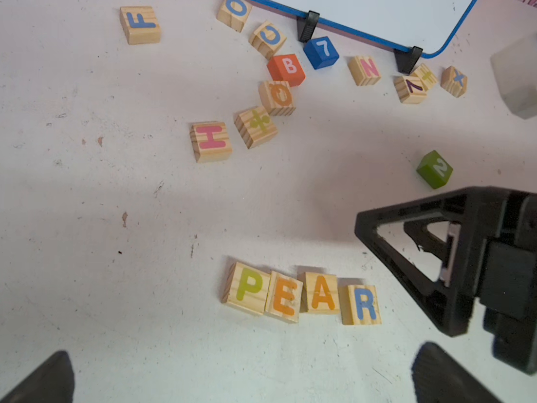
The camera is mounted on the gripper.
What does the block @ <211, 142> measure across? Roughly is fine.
roughly 33 mm
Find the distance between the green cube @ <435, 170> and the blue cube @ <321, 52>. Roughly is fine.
They're about 175 mm apart.
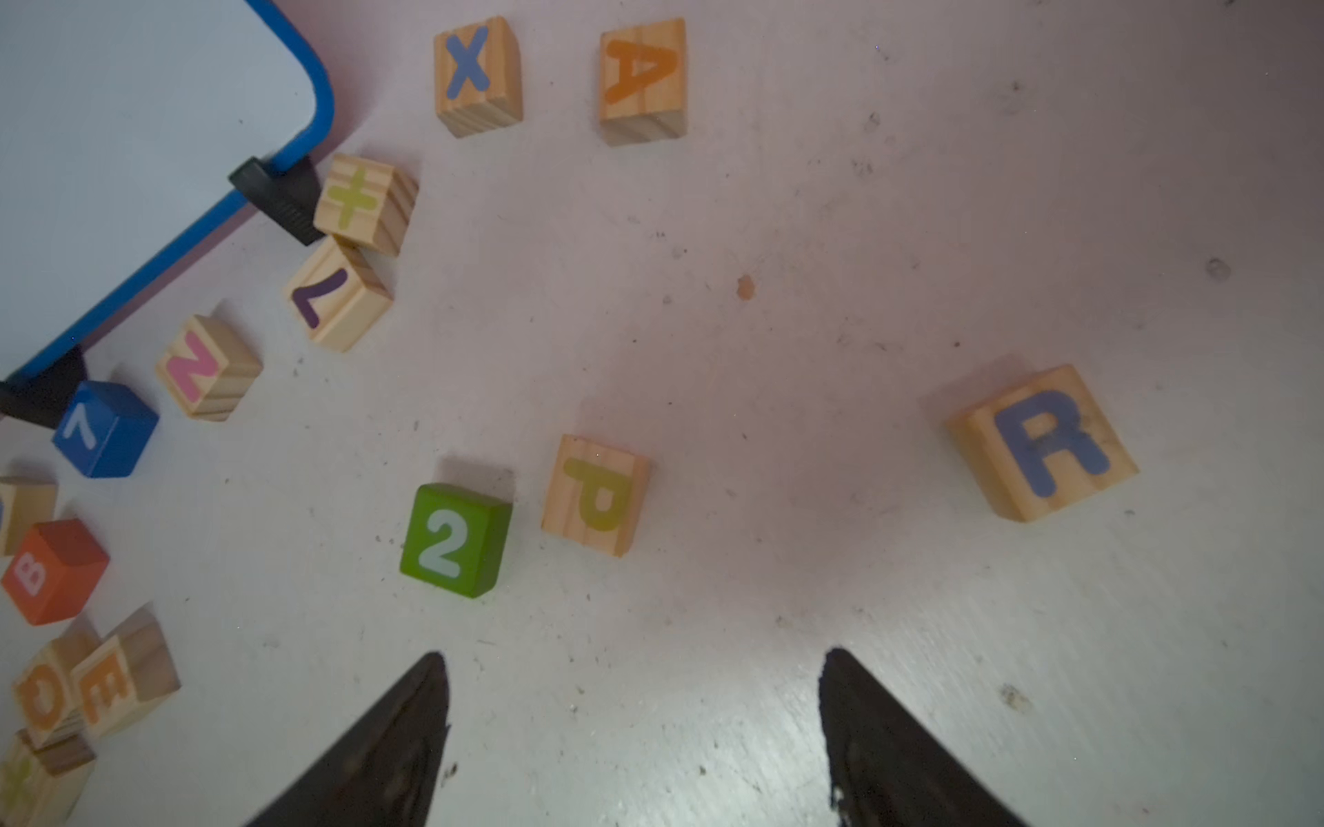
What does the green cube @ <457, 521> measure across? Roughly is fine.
roughly 34 mm
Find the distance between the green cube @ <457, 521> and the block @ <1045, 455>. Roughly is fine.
They're about 179 mm apart.
